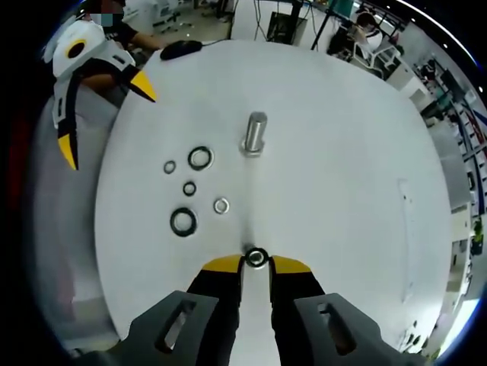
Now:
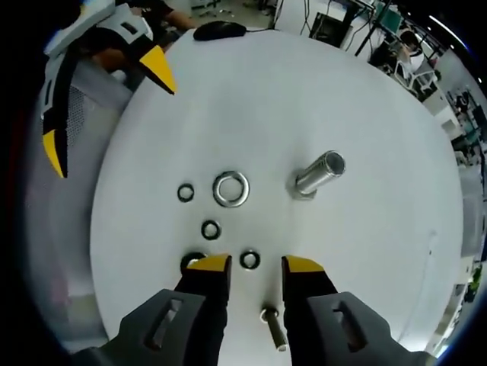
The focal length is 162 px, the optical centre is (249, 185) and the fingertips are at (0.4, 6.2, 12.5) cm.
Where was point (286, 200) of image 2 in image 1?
[241, 158]
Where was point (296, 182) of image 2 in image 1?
[245, 144]
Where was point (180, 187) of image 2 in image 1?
[165, 164]
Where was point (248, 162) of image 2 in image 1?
[211, 138]
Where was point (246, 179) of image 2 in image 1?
[212, 150]
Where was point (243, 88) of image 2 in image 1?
[203, 90]
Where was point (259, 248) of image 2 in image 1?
[226, 195]
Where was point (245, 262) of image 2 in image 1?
[217, 208]
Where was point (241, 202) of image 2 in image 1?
[210, 165]
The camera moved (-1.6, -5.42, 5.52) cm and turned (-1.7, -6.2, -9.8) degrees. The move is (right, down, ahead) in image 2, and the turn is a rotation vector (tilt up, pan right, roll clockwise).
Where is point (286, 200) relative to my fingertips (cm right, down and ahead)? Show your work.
Same point in image 1: (241, 158)
Lens distortion: small
With the camera's turn undone = (241, 158) rotated by (1.7, 6.2, 9.8) degrees = (264, 154)
Disparity in y = 154 − 200 = -46 px
Pixels from centre = 154 − 185 = -31 px
Depth = (focal length × move down − pixels from centre × move ahead) / disparity = (162 × (-5.42) − (-31) × 5.52) / (-46) = (-878.04 − (-171.12)) / (-46) = -706.92 / (-46) = 15.4 cm
Right of the camera = (x − centre x) × depth / focal length = (286 − 249) × 15.4 / 162 = 3.5 cm
Down from the camera = (y − centre y) × depth / focal length = (200 − 185) × 15.4 / 162 = 1.4 cm
Offset = (right, down, depth) − fingertips = (3.5, 1.4, 15.4) − (0.4, 6.2, 12.5) = (3.1, -4.8, 2.9) cm
Between the fingers? no
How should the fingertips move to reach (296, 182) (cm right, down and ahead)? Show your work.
Same point in image 1: (245, 144)
Lens distortion: small
With the camera's turn undone = (245, 144) rotated by (1.7, 6.2, 9.8) degrees = (270, 140)
Disparity in y = 140 − 182 = -42 px
Pixels from centre = 140 − 185 = -45 px
Depth = (focal length × move down − pixels from centre × move ahead) / disparity = (162 × (-5.42) − (-45) × 5.52) / (-42) = (-878.04 − (-248.4)) / (-42) = -629.64 / (-42) = 15.0 cm
Right of the camera = (x − centre x) × depth / focal length = (296 − 249) × 15.0 / 162 = 4.4 cm
Down from the camera = (y − centre y) × depth / focal length = (182 − 185) × 15.0 / 162 = -0.3 cm
Offset = (right, down, depth) − fingertips = (4.4, -0.3, 15.0) − (0.4, 6.2, 12.5) = (4.0, -6.5, 2.5) cm
Between the fingers? no
